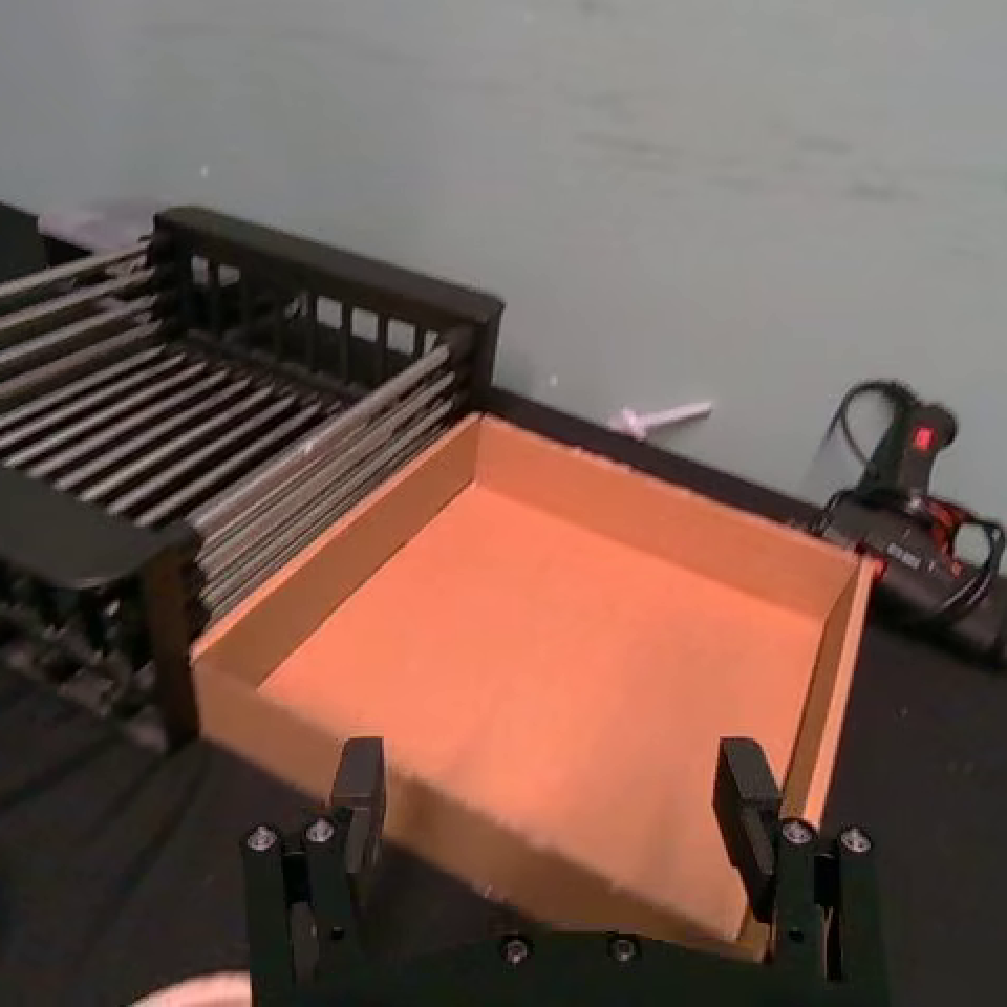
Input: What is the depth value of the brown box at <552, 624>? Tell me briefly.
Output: The depth of the brown box at <552, 624> is 35.7 centimetres.
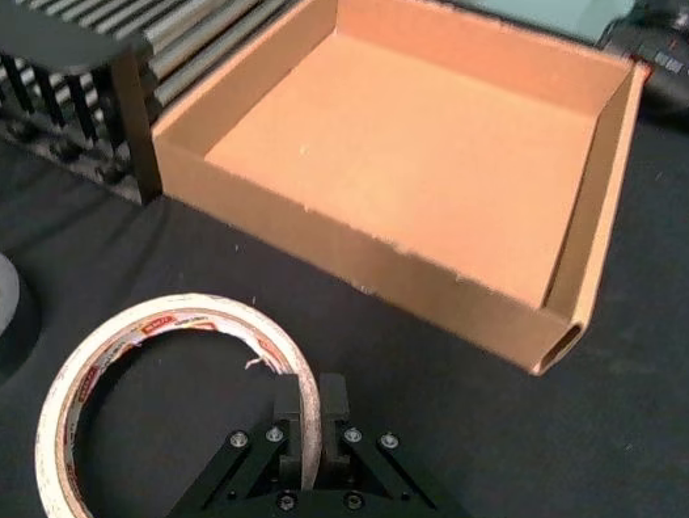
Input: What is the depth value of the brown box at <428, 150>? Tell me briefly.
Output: The depth of the brown box at <428, 150> is 29.8 centimetres.
